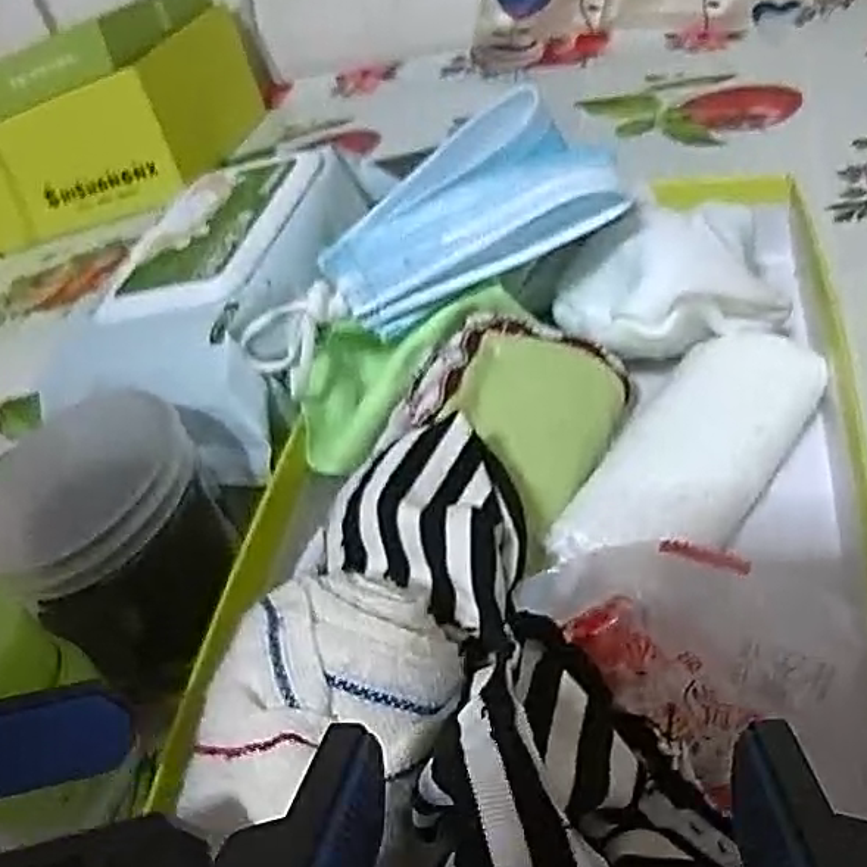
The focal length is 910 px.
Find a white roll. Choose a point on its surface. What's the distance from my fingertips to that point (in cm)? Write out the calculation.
Where the fingertips would meet: at (559, 760), depth ≈ 12.9 cm
White roll: at (688, 470), depth ≈ 22.3 cm
Forward = object depth - fingertip depth = 22.3 - 12.9 = 9.4 cm
Right of the fingertips ≈ 3.3 cm
Down from the fingertips ≈ -4.7 cm
Distance = sqrt(forward^2 + right^2 + down^2) = sqrt(9.4^2 + 3.3^2 + (-4.7)^2) = 11.0 cm
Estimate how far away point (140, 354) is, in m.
0.263
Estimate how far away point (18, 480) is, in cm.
22.8
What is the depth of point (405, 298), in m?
0.242
